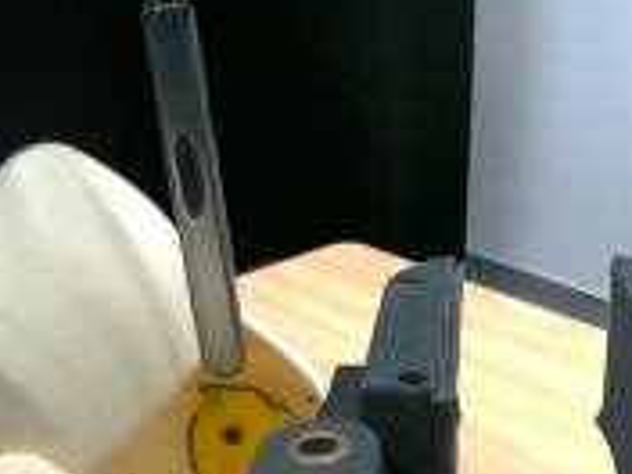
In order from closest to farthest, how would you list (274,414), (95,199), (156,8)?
(156,8)
(95,199)
(274,414)

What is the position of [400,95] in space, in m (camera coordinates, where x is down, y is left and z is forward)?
(-0.301, -0.185, 1.671)

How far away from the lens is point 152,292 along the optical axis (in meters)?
0.205

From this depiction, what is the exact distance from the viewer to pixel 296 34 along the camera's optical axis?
1710mm

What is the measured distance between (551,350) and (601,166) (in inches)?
47.60

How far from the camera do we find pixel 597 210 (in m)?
1.677

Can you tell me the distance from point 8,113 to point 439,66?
2.619 ft

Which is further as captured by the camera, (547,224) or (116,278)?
(547,224)

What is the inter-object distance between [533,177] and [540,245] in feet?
0.553

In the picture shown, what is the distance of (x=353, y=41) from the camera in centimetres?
167.4

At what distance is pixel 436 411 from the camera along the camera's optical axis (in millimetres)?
73

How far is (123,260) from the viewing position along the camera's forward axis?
20.1cm

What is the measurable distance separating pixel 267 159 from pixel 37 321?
166.0cm

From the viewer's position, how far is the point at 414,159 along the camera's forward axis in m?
1.704

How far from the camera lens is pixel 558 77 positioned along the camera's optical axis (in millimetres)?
1665

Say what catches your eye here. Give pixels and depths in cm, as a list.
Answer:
- metal utensil (195, 145): 18.3 cm

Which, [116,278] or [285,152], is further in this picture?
[285,152]

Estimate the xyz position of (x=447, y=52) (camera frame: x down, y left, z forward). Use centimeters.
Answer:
(-38.3, -27.5, 161.1)
